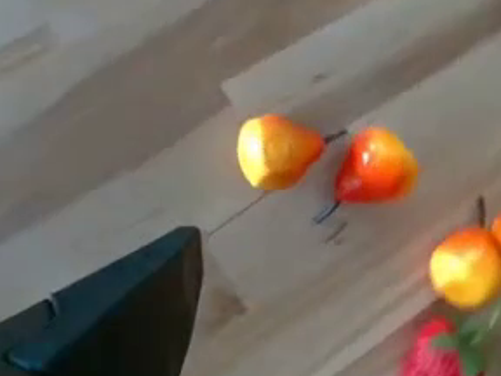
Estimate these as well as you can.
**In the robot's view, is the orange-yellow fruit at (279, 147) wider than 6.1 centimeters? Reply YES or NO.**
NO

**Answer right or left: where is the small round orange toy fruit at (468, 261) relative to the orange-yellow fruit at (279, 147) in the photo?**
right

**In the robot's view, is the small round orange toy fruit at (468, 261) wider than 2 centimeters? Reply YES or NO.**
YES

